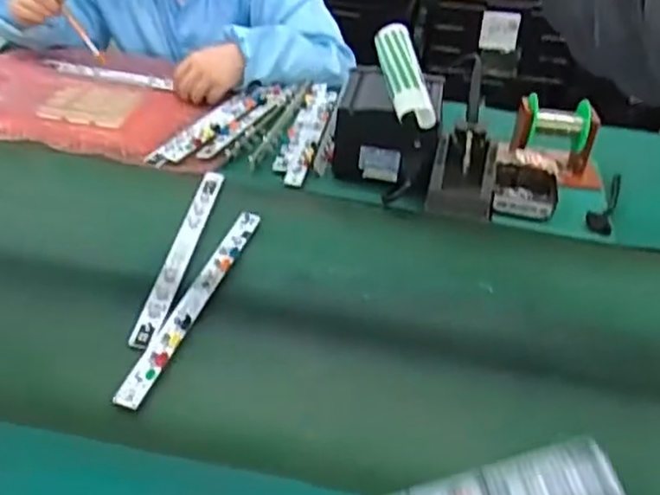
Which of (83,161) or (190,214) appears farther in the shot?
(83,161)

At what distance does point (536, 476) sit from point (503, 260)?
39.5cm

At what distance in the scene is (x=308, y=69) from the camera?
3.459 ft

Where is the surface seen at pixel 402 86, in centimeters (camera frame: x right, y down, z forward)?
(8.6, -19.1, 80.4)

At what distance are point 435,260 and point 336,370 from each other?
0.20 m

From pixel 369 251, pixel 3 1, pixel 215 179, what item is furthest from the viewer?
pixel 3 1

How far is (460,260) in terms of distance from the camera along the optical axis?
2.484 ft

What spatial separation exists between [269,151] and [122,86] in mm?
258

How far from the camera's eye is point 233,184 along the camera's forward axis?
2.707 feet

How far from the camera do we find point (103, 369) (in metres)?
0.59

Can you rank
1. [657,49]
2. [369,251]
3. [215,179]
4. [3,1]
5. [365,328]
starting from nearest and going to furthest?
1. [657,49]
2. [365,328]
3. [369,251]
4. [215,179]
5. [3,1]

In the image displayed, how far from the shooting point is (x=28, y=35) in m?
1.08

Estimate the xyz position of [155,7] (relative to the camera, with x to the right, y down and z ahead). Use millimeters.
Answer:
(-300, -412, 1159)

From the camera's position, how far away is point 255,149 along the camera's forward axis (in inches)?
35.12

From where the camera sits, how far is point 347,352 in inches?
24.71

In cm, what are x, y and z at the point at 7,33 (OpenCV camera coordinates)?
(-51.7, -34.3, 108.3)

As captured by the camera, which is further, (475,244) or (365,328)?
(475,244)

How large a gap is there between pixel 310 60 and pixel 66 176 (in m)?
0.43

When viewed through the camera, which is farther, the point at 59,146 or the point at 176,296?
the point at 59,146

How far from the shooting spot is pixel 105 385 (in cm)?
57.8

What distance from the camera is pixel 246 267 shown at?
698 mm

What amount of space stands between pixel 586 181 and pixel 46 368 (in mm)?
700

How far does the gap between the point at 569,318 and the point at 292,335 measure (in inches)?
11.33
